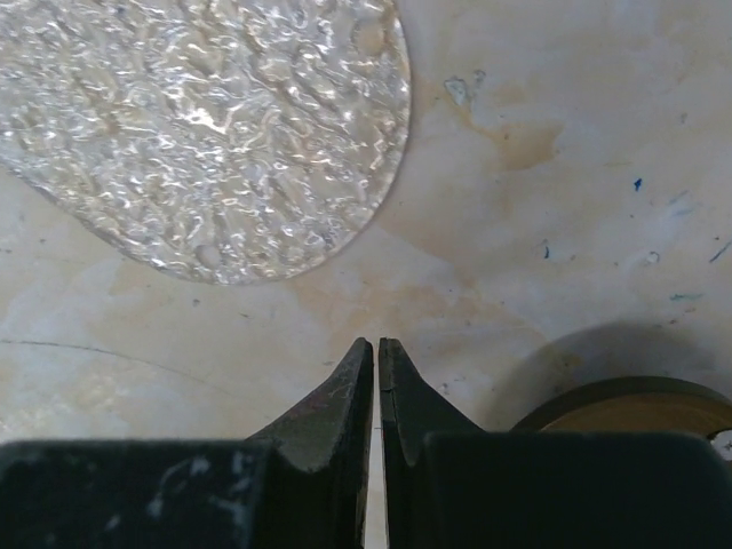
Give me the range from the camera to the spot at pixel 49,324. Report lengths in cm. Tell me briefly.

18.0 centimetres, roughly.

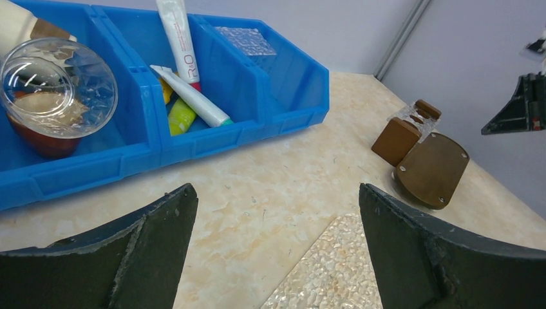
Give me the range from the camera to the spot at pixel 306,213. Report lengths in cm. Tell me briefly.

37.7 centimetres, roughly.

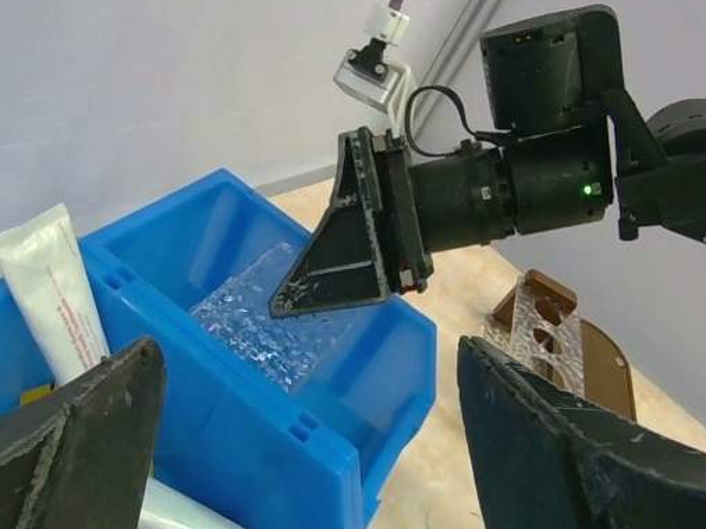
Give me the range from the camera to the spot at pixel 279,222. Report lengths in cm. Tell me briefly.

45.5 centimetres, roughly.

